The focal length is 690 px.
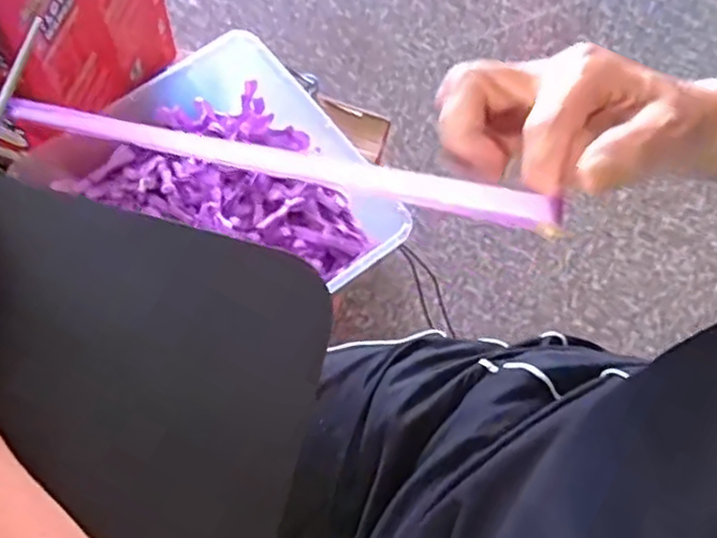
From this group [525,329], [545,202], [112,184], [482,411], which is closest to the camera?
[545,202]

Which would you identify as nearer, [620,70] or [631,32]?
[620,70]

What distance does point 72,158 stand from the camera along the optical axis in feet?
2.434

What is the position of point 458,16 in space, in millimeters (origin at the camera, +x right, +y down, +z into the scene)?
(187, -471, 1327)

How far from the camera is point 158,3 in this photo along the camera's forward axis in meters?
0.985

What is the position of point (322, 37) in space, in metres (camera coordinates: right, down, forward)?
(-0.066, -0.419, 1.276)

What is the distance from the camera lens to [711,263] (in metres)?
1.182

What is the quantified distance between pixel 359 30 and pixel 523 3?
1.102ft

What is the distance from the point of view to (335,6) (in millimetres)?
1293

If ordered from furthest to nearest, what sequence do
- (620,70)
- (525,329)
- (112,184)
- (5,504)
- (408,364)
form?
(525,329) > (112,184) > (408,364) > (620,70) > (5,504)

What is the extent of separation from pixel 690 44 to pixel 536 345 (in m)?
1.093

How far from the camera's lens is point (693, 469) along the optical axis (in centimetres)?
24.0

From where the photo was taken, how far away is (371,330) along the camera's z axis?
3.465ft

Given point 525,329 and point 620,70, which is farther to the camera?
point 525,329

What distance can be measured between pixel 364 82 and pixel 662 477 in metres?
1.093

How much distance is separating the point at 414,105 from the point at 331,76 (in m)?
0.159

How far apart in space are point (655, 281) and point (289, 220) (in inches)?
28.64

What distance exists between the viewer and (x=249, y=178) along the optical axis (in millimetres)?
724

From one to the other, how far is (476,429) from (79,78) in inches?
20.94

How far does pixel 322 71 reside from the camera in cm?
125.7

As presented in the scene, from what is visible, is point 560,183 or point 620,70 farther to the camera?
point 620,70

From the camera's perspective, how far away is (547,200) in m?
0.260

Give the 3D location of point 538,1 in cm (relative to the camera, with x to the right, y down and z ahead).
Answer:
(34.5, -51.1, 136.5)
